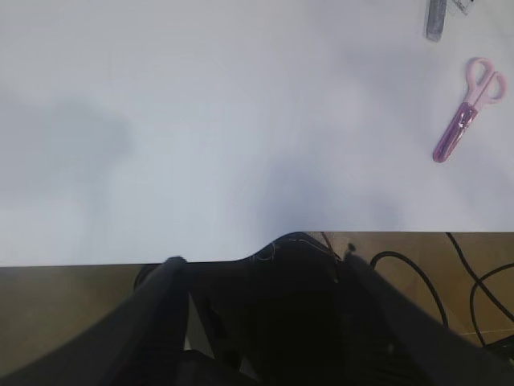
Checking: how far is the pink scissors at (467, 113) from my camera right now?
40.8 cm.

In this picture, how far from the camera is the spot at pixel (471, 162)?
41.4 cm.

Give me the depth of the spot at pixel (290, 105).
35.7 cm.

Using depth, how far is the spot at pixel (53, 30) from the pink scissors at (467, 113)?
38.7 cm.

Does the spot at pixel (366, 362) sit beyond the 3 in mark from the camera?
Yes.

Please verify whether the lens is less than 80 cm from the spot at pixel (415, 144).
Yes.

